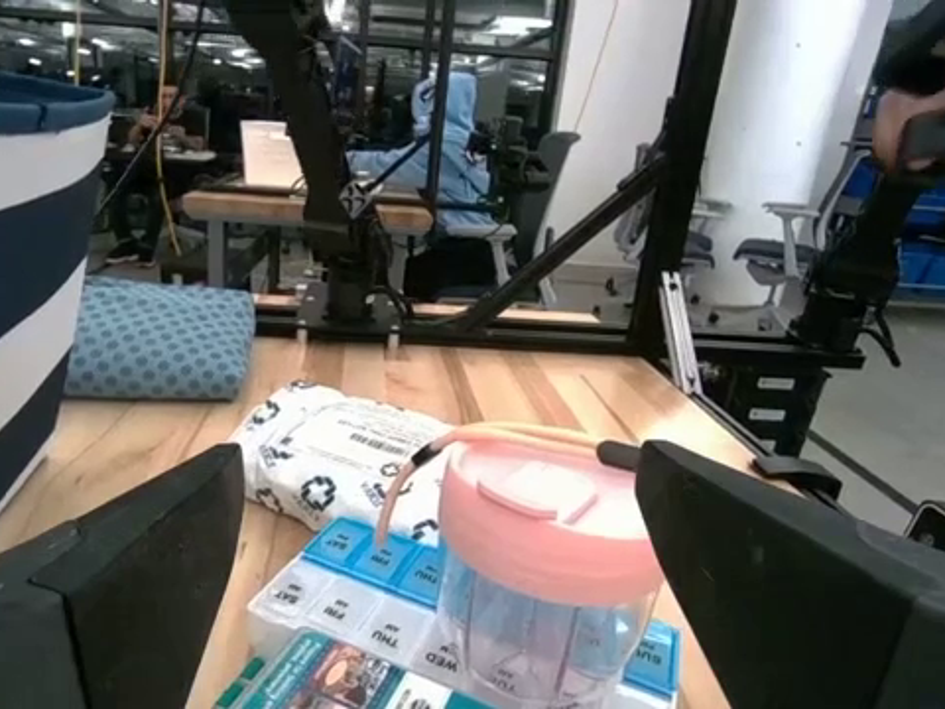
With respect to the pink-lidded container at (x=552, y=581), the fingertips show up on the left side of the frame.
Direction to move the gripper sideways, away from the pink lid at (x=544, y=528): left.
